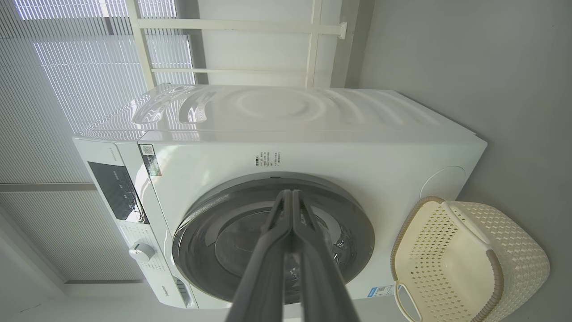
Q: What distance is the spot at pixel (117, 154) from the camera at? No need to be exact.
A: 395 mm
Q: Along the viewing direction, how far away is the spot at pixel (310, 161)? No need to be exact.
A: 436 mm
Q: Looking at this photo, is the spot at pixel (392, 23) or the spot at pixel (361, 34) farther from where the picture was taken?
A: the spot at pixel (361, 34)
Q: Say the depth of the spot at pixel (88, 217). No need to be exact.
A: 1652 mm
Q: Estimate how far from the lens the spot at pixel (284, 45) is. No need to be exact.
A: 1230 mm
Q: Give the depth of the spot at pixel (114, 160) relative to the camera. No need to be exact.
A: 403 mm
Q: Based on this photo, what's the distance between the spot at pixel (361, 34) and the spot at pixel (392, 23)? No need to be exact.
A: 216 mm
